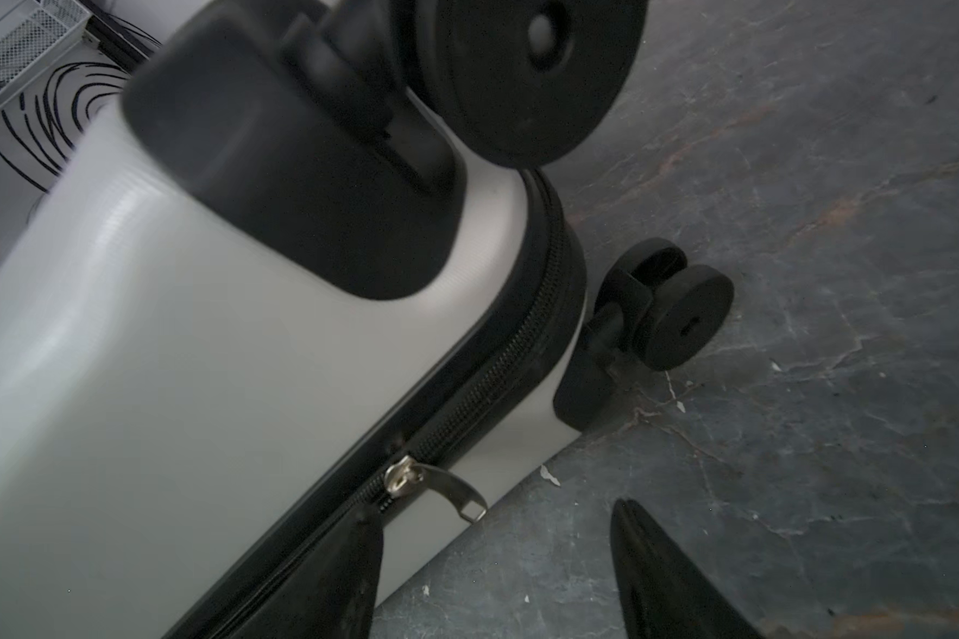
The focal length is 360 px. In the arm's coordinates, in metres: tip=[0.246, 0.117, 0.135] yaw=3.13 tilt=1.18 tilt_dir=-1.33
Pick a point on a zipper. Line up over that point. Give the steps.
Zipper: pixel (491, 372)
Spot straight below the gripper: (630, 561)
Offset right in the picture ≈ -0.004 m
Offset up in the picture ≈ 0.043 m
Picture right, in the arm's axes = (cos(yaw), sin(yaw)) = (cos(3.13), sin(3.13)) = (-1.000, 0.012)
Picture up, in the arm's axes = (-sin(yaw), cos(yaw)) = (-0.012, -1.000)
Move = offset right × picture right + offset up × picture up = -0.004 × (-1.000, 0.012) + 0.043 × (-0.012, -1.000) = (0.003, -0.043) m
Goal = tip + move = (0.246, 0.117) + (0.003, -0.043) = (0.249, 0.074) m
Length of the move = √(0.003² + (-0.043)²) = 0.043 m
Lined up before moving (within 0.02 m)? 0.043 ≥ 0.02, so no
